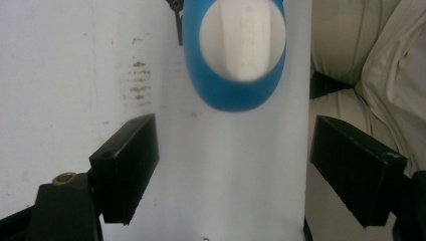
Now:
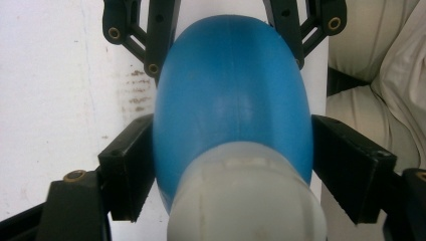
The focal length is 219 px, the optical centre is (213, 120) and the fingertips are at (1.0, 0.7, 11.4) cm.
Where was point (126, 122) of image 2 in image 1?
[126, 108]
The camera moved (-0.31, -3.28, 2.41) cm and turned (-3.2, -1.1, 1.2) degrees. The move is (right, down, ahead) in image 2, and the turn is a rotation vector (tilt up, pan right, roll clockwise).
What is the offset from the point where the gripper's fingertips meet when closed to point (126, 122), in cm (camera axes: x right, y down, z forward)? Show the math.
Match in image 1: (126, 108)
Lens distortion: small
Corrected for the turn = (126, 108) rotated by (3.2, 1.1, -1.2) degrees = (130, 98)
Shift in y = 98 − 122 = -24 px
Pixels from centre = 98 − 120 = -22 px
Depth = (focal length × move down − pixels from centre × move ahead) ÷ shift = (219 × (-3.28) − (-22) × 2.41) ÷ (-24) = (-718.32 − (-53.02)) ÷ (-24) = -665.3 ÷ (-24) = 27.7 cm
Right of the camera = (x − centre x) × depth ÷ focal length = (126 − 213) × 27.7 ÷ 219 = -11.0 cm
Down from the camera = (y − centre y) × depth ÷ focal length = (122 − 120) × 27.7 ÷ 219 = 0.3 cm
Offset = (right, down, depth) − fingertips = (-11.0, 0.3, 27.7) − (1.0, 0.7, 11.4) = (-12.0, -0.4, 16.3) cm
Between the fingers? no
